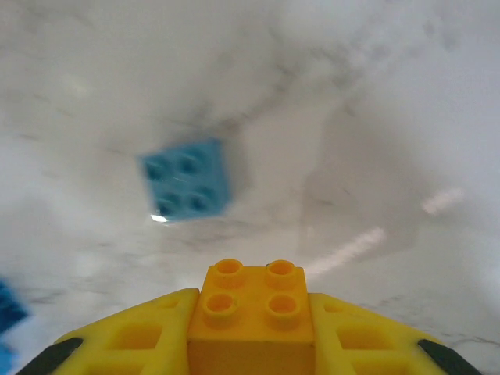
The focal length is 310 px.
- Suppose one were moved onto the camera's line of sight to the other, both keeping their distances. Which of the yellow brick near column 251, row 327 or the blue brick near column 186, row 179 would do the blocking?
- the yellow brick
- Would a depth camera at this viewpoint give the yellow brick near column 251, row 327 a greater depth reading than the blue brick near column 186, row 179?
- no
